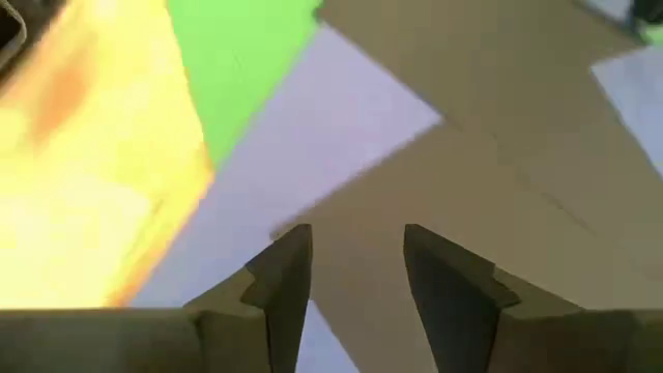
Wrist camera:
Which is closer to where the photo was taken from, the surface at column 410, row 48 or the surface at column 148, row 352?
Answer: The surface at column 148, row 352.
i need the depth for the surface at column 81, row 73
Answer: 16.5 centimetres.
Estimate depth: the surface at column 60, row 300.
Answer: 13.5 centimetres.
